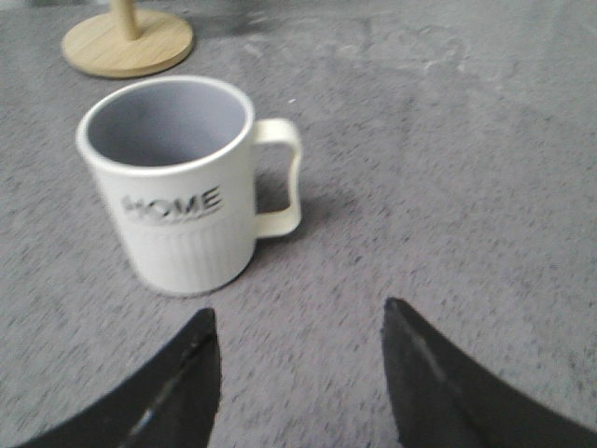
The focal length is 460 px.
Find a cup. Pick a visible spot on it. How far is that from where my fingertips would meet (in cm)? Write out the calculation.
Where the fingertips would meet: at (304, 338), depth ~ 11.7 cm
Cup: at (166, 144), depth ~ 26.3 cm
Forward = object depth - fingertip depth = 26.3 - 11.7 = 14.6 cm
Right of the fingertips ~ -7.9 cm
Down from the fingertips ~ -7.2 cm
Straight-line distance = sqrt(forward**2 + right**2 + down**2) = sqrt(14.6**2 + (-7.9)**2 + (-7.2)**2) = 18.1 cm
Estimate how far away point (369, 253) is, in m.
0.283
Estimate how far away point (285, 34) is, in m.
0.510
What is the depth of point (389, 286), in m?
0.265
